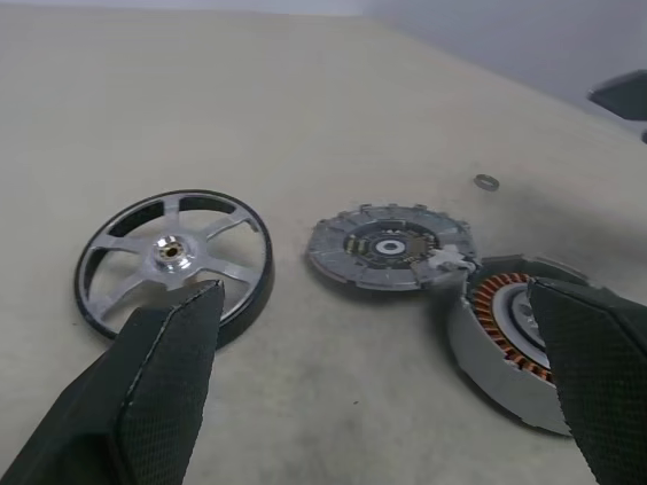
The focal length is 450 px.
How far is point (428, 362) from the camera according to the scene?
199 mm

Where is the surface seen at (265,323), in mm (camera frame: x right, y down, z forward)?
(-26, 37, 202)

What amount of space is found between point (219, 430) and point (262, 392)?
0.072 ft

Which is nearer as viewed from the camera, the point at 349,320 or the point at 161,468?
the point at 161,468

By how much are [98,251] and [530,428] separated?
0.645 ft

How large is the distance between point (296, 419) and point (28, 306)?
4.81 inches

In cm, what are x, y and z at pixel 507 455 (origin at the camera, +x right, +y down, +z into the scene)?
(7.0, 8.1, 16.8)

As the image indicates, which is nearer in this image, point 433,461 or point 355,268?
point 433,461

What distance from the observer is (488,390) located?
181mm

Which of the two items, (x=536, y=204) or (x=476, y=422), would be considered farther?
(x=536, y=204)

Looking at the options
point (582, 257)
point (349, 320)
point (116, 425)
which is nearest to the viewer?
point (116, 425)

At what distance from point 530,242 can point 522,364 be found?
0.14 m

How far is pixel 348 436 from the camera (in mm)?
166

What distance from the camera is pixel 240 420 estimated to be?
165 millimetres

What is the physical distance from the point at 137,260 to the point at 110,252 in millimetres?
12

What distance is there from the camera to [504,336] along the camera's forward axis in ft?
0.59

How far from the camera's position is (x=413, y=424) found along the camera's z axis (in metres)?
0.17

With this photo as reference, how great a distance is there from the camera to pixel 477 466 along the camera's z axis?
0.16 meters

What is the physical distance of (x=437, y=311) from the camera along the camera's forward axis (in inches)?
8.87

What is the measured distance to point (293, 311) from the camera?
21.1cm

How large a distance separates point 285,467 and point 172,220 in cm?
12.0

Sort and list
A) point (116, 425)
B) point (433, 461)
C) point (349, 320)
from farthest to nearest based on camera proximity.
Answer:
point (349, 320) → point (433, 461) → point (116, 425)

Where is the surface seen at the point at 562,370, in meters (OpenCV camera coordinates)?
(0.047, 0.025, 0.086)
